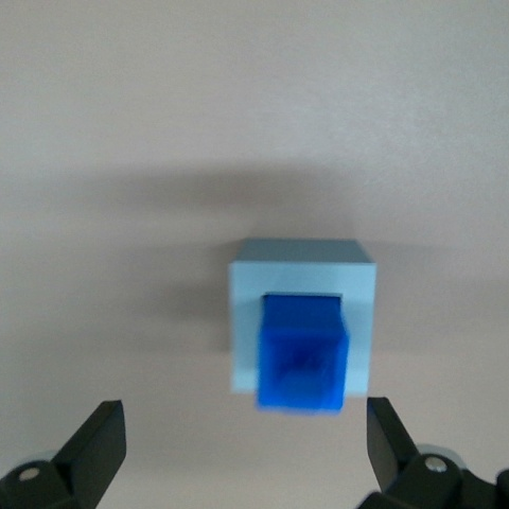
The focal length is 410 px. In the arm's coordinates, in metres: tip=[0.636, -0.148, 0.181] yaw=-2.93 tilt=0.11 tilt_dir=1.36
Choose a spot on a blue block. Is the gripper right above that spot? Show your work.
Blue block: at (304, 336)
Where the gripper would land: (261, 332)
Offset right in the picture ≈ 0.023 m
Offset up in the picture ≈ -0.002 m
Picture right, in the arm's axes = (cos(yaw), sin(yaw)) = (cos(-2.93), sin(-2.93)) = (-0.978, -0.210)
Picture up, in the arm's axes = (-sin(yaw), cos(yaw)) = (0.210, -0.978)
Move = offset right · picture right + offset up · picture up = 0.023 · (-0.978, -0.210) + (-0.002) · (0.210, -0.978) = (-0.023, -0.003) m
Target = tip + move = (0.636, -0.148) + (-0.023, -0.003) = (0.613, -0.151) m
Length of the move = √((-0.023)² + (-0.003)²) = 0.023 m
Lined up (within 0.02 m)? 0.023 ≥ 0.02, so no
